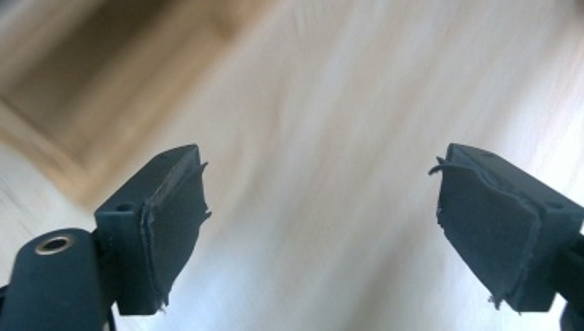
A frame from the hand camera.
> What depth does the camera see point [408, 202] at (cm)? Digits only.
17.4
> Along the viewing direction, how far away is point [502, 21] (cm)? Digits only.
20.6
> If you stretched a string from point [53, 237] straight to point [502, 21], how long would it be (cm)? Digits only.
24.3
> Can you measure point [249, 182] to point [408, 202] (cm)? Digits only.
8.8
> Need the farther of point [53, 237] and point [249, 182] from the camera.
point [249, 182]
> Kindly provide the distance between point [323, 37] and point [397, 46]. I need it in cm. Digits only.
4.9
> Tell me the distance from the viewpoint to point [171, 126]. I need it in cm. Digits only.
22.9
